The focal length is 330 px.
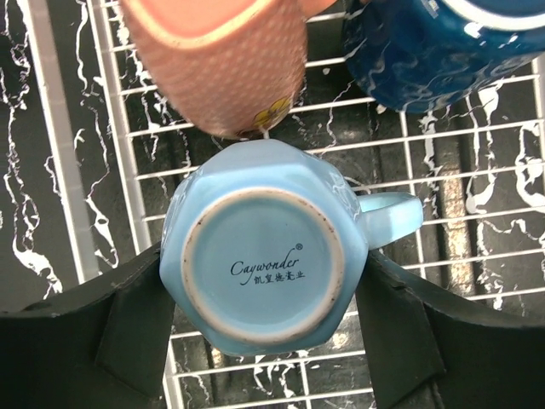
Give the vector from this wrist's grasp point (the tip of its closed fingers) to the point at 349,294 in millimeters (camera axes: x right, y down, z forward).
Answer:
(25, 7, -49)

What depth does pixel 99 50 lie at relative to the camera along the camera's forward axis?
24.3 centimetres

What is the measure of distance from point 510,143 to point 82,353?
0.951 feet

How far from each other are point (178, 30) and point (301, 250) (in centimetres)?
7.4

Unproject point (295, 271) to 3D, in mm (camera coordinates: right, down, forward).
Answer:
(6, 18, 96)

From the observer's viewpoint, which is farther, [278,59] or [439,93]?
[439,93]

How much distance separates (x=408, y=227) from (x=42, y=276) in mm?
269

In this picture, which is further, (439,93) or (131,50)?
(131,50)

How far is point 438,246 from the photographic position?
25.2cm

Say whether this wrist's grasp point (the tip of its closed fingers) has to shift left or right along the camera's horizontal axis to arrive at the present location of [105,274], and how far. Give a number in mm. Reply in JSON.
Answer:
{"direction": "left", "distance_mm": 50}

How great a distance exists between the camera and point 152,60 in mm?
117

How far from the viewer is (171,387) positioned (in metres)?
0.262

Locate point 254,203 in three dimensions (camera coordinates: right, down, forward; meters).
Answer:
(-0.005, -0.001, 0.091)

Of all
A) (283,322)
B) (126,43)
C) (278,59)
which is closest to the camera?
(283,322)

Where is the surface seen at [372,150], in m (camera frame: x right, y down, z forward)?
(0.073, -0.043, 0.246)

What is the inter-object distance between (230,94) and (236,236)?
63 millimetres

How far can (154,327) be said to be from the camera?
0.382ft

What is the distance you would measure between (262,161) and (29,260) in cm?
25.0

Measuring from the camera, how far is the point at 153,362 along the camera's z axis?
0.381ft

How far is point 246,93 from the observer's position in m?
0.132

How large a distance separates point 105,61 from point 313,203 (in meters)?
0.229

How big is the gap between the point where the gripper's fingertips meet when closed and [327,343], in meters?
0.147

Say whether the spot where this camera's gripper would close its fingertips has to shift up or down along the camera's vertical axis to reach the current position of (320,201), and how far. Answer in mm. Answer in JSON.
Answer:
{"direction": "up", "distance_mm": 21}

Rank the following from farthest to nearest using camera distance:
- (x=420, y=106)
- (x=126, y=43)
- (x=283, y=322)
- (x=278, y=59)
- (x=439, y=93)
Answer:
(x=126, y=43) → (x=420, y=106) → (x=439, y=93) → (x=278, y=59) → (x=283, y=322)

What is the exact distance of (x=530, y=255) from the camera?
252mm

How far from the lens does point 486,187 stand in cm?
24.8

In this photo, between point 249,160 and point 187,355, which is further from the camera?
point 187,355
